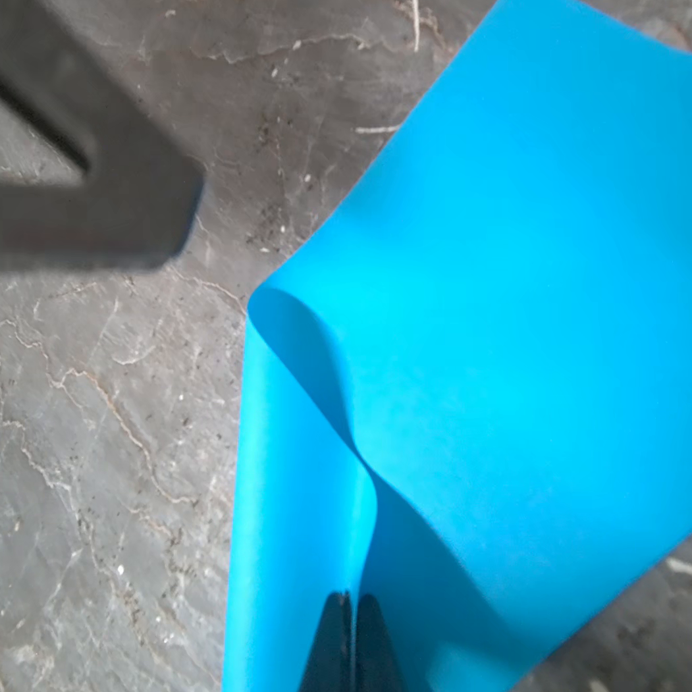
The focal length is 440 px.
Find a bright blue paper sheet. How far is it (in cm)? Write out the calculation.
Position in the image: (634, 252)
Edge pixels: (369, 168), (684, 537)
Apparent size = √((684 - 369)² + (537 - 168)²) = 485 px
True size ≈ 9.8 cm
Depth = focal length × true size / apparent size = 440 × 9.8 / 485 = 8.9 cm
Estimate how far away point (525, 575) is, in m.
0.085
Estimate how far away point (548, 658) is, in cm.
8.3
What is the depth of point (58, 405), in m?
0.152
